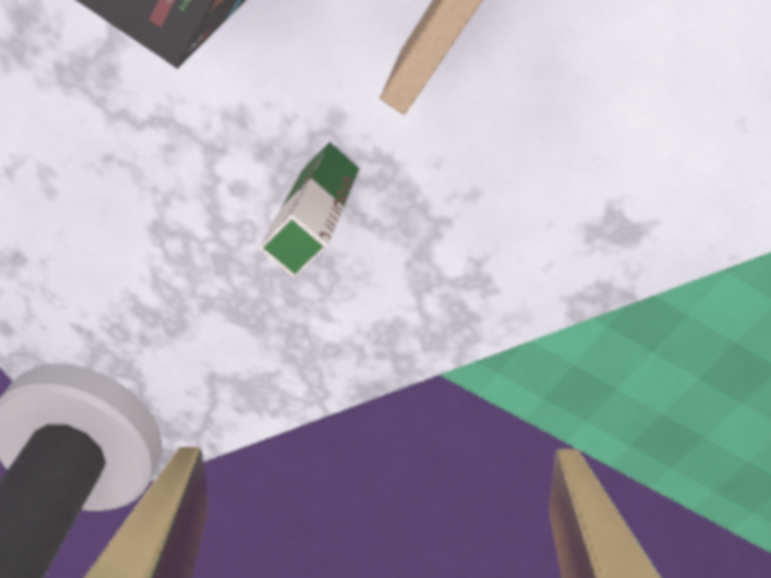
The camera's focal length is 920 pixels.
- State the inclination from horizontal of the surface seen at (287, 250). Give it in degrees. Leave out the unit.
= 0
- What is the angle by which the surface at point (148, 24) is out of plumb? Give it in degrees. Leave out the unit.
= 90
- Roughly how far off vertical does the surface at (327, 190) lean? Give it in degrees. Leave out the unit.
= 0
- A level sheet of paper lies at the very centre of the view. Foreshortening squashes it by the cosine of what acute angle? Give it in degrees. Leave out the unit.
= 33
